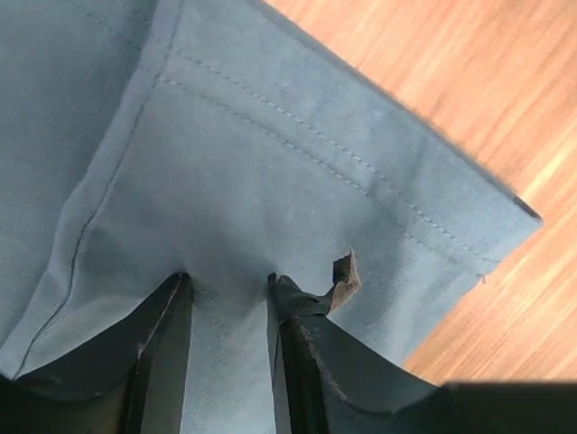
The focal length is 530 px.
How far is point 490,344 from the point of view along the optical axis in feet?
0.619

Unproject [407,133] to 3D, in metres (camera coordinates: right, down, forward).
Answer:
(0.032, -0.023, 0.146)

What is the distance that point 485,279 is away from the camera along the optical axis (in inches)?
6.90

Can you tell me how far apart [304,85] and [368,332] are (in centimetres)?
8.1

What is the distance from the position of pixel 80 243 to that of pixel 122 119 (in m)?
0.036

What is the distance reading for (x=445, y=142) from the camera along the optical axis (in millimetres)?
151

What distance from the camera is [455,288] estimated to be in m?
0.172

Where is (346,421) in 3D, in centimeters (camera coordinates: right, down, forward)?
(0.6, 2.2, 5.6)

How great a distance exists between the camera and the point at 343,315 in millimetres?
165

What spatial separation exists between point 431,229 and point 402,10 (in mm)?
62

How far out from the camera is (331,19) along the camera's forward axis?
0.131 metres

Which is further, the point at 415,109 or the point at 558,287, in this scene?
the point at 558,287

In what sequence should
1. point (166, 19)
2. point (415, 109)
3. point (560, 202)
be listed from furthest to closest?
point (560, 202) → point (415, 109) → point (166, 19)

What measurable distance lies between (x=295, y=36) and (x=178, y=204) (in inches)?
2.06

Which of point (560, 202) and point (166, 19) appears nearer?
point (166, 19)

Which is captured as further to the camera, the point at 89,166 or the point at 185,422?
the point at 185,422

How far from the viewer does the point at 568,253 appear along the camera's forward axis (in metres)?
0.178

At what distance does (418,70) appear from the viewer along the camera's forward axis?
0.141 metres

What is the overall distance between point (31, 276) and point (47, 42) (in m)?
0.064

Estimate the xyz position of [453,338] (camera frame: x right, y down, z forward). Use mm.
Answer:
(56, 41, 183)

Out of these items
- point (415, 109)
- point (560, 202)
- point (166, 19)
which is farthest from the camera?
point (560, 202)

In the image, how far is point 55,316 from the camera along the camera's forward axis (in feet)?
0.472

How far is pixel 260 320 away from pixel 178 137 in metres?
0.063
